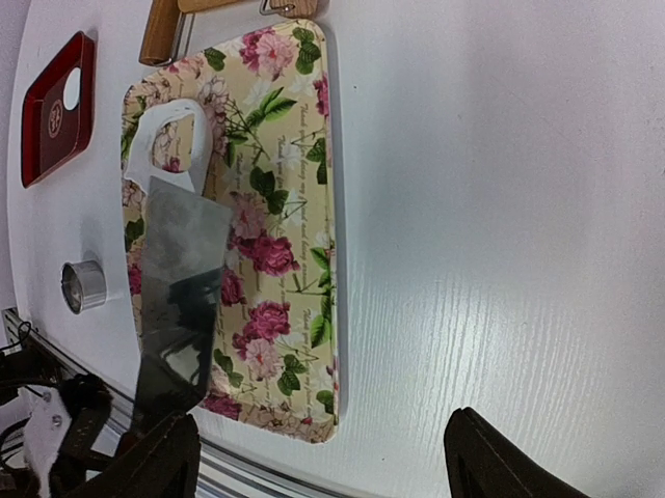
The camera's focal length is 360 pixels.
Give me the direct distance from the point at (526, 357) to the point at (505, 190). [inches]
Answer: 3.8
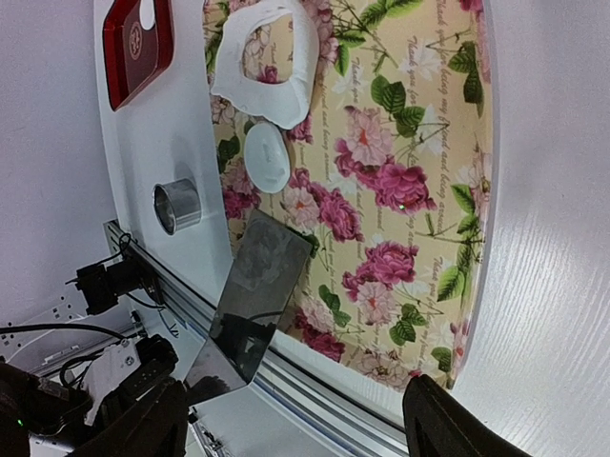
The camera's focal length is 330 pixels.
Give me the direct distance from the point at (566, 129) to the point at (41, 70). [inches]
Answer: 32.0
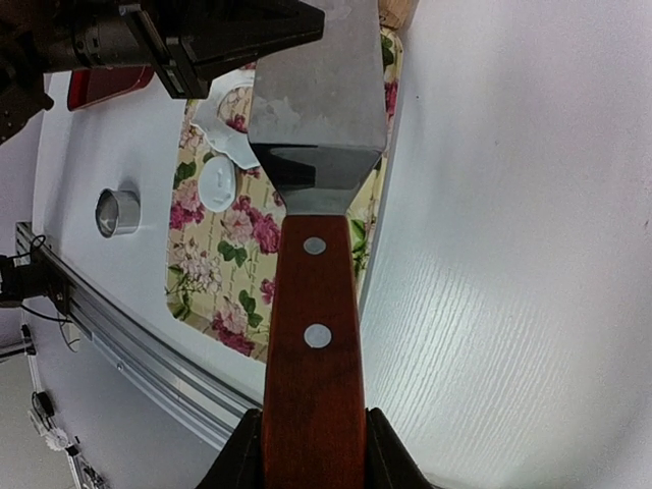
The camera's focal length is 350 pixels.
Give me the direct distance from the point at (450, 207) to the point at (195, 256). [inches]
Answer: 9.9
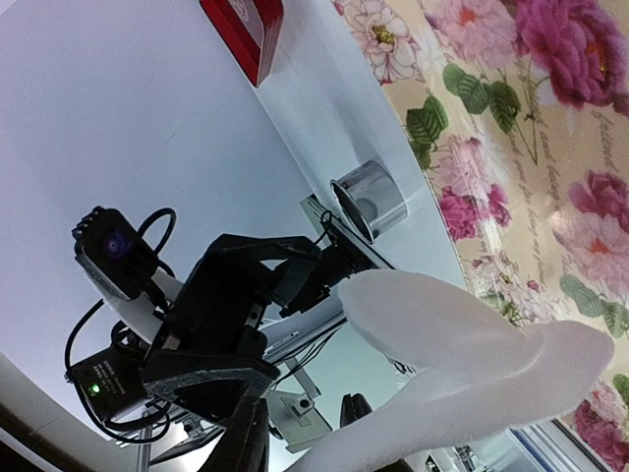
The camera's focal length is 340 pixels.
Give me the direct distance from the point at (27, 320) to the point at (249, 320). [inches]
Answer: 31.0
